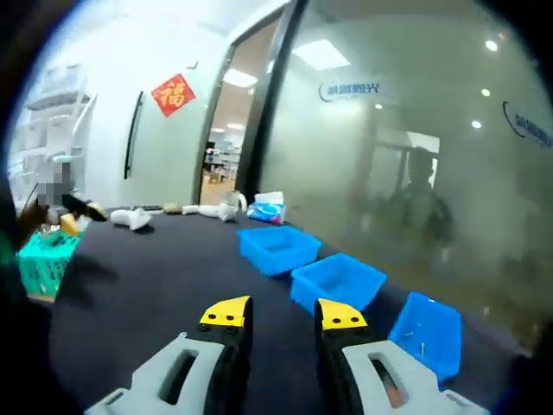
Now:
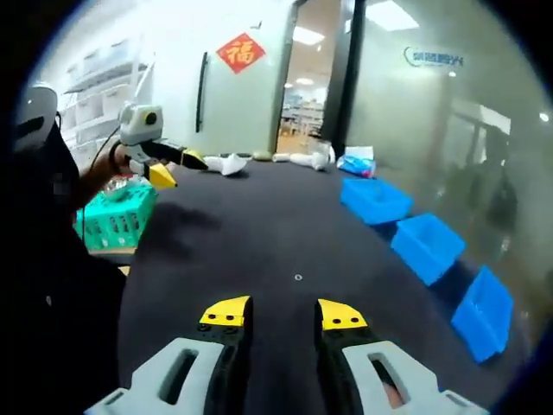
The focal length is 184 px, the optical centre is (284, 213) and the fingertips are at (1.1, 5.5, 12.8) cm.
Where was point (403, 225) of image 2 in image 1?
[300, 274]
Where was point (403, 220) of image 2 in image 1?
[301, 268]
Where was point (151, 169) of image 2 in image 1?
[62, 219]
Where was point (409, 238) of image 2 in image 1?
[309, 286]
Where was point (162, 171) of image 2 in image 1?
[71, 223]
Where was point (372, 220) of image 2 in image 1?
[272, 271]
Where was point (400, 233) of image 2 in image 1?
[297, 283]
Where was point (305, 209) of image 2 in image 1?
[200, 265]
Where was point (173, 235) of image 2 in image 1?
[82, 290]
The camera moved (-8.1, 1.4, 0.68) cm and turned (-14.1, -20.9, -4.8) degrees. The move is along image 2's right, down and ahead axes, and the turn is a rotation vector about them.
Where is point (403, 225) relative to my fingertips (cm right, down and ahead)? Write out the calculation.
In image 1: (300, 274)
Lens distortion: too large to triangulate
Estimated depth ≈ 26.7 cm
Right of the camera ≈ 20.4 cm
Down from the camera ≈ 2.0 cm
From the fingertips = (right, down, depth) − fingertips = (20.4, 2.0, 26.7) − (1.1, 5.5, 12.8) = (19.3, -3.5, 13.9) cm
Is that point where the fingertips would close? no
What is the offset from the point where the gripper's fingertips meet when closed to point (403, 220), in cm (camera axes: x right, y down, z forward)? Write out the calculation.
In image 1: (301, 268)
Lens distortion: too large to triangulate
Estimated depth ≈ 27.9 cm
Right of the camera ≈ 21.1 cm
Down from the camera ≈ 1.4 cm
From the fingertips = (right, down, depth) − fingertips = (21.1, 1.4, 27.9) − (1.1, 5.5, 12.8) = (20.0, -4.1, 15.1) cm
Is that point where the fingertips would close? no
